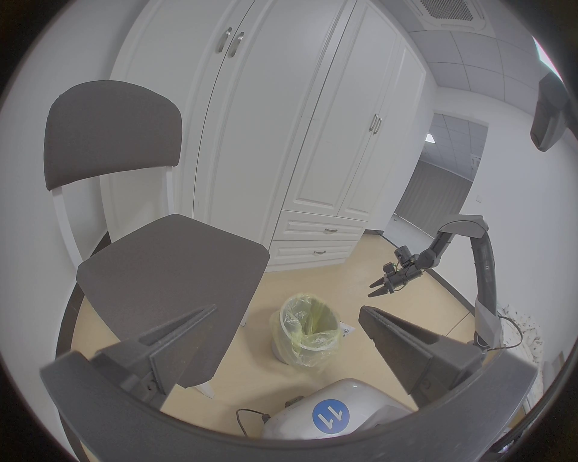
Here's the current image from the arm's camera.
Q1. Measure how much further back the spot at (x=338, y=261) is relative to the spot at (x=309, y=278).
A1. about 257 mm

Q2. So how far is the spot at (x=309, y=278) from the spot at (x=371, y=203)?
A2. about 718 mm

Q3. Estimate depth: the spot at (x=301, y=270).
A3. about 1116 mm

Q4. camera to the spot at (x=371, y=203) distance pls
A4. about 1063 mm

